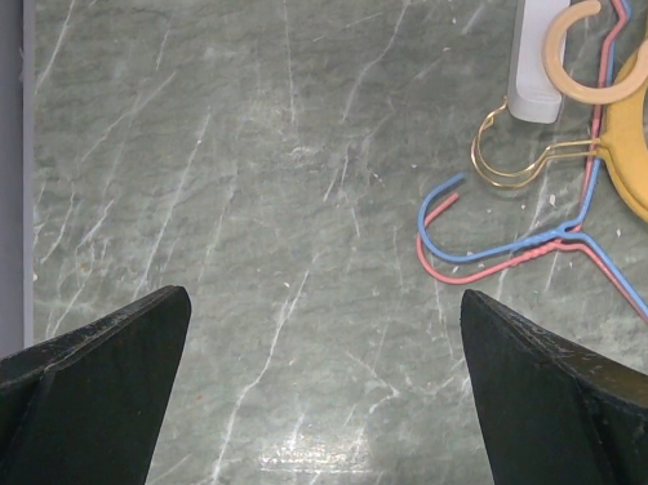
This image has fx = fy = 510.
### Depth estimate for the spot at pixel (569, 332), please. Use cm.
33.3 centimetres

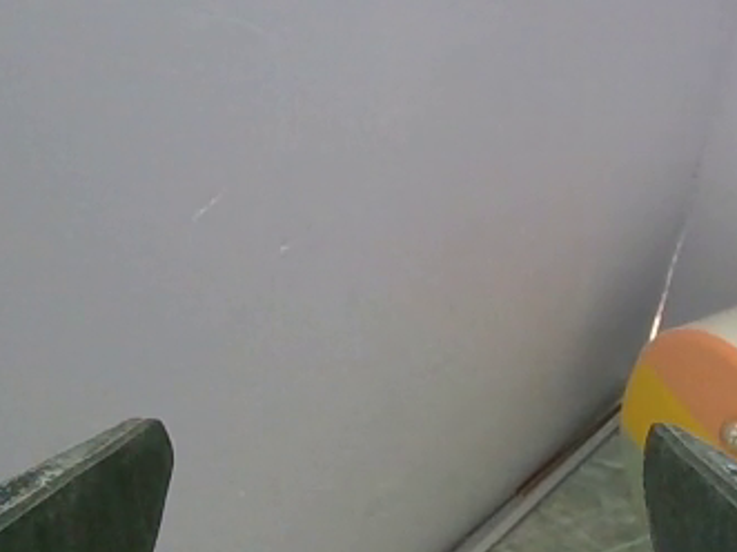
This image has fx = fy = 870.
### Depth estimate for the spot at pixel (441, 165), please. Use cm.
46.4 centimetres

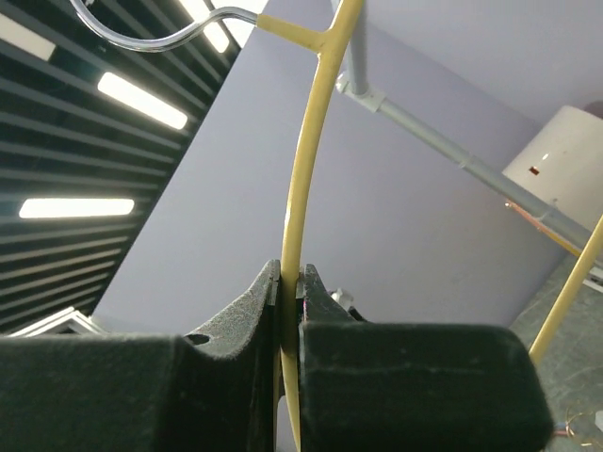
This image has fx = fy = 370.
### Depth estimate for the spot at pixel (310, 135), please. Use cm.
12.0 centimetres

